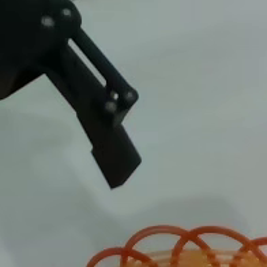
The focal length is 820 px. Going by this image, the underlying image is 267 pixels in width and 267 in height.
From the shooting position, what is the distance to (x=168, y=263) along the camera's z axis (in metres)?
0.410

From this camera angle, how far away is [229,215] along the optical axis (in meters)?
0.527

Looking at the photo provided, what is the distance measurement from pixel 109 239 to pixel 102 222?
17 millimetres

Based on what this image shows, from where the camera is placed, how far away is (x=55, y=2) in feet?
1.140

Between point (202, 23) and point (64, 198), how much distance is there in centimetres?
30.8

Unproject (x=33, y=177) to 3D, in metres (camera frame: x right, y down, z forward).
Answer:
(-0.069, 0.031, 0.571)

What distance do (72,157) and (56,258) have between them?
0.377ft

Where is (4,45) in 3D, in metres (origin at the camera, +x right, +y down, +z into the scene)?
(-0.052, -0.036, 0.332)

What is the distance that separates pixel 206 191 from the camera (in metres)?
0.552

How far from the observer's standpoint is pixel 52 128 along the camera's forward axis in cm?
63.0

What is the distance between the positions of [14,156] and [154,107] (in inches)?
4.87

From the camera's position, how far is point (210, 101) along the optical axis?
66.0cm

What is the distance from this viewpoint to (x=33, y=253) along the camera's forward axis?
1.634ft

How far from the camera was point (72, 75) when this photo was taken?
1.159 feet

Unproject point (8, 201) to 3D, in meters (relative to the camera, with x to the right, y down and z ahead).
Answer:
(-0.083, 0.045, 0.547)

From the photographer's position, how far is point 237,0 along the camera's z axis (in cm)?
84.5

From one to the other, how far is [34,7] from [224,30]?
45.7 centimetres
